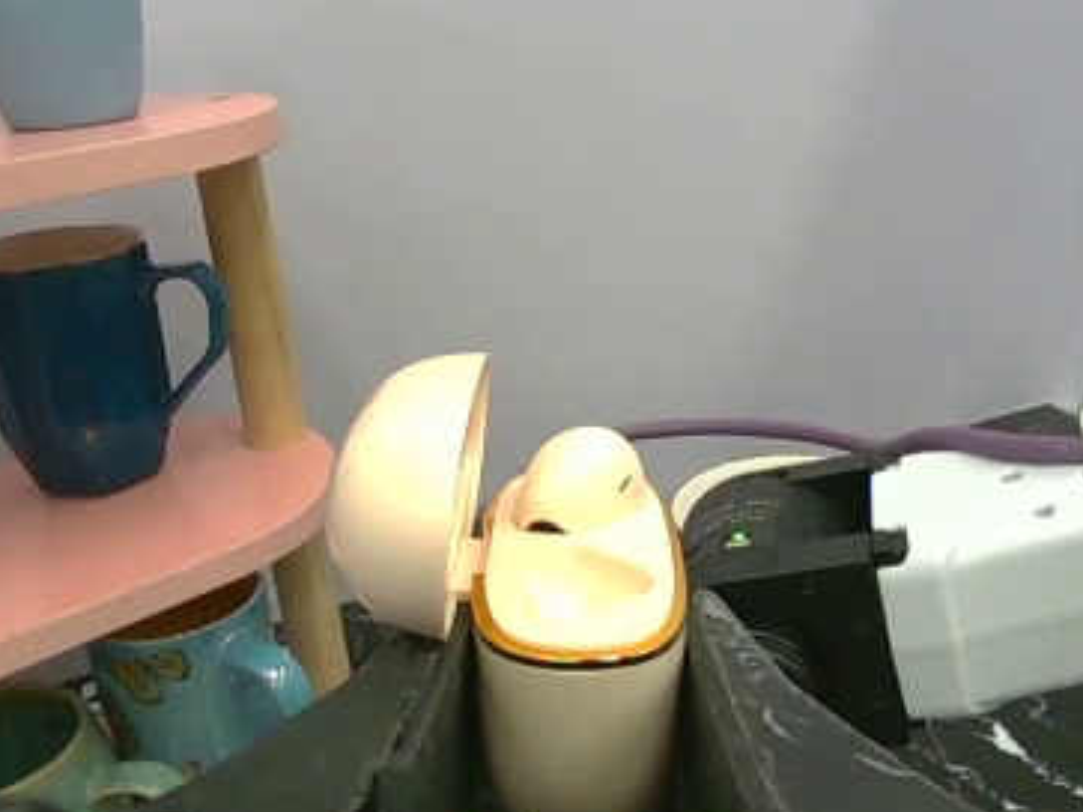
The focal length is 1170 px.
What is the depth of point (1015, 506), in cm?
29.2
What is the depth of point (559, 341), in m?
0.825
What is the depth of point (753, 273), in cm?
87.8
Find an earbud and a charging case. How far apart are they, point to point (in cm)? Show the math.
Earbud: at (583, 482), depth ≈ 12.9 cm
Charging case: at (577, 616), depth ≈ 11.5 cm
Gap across the image ≈ 1.3 cm
Depth gap = 12.9 − 11.5 = 1.4 cm
Total distance = √(gap across the image² + depth gap²) = √(1.3² + 1.4²) = 1.9 cm
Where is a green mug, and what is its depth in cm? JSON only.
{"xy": [7, 741], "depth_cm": 52.7}
